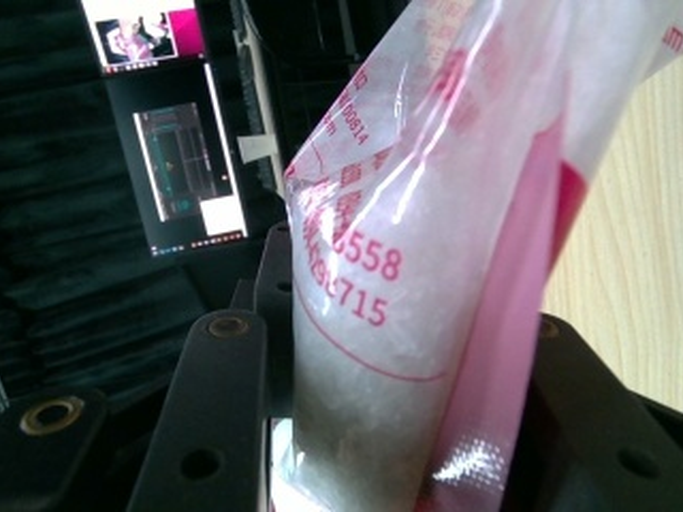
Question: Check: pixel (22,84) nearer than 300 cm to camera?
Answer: Yes.

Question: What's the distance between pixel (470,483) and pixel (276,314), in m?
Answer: 0.043 m.

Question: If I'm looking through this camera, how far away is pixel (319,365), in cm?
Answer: 7.5 cm.

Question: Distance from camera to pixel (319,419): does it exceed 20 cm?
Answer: No.

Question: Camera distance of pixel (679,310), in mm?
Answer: 264 mm.

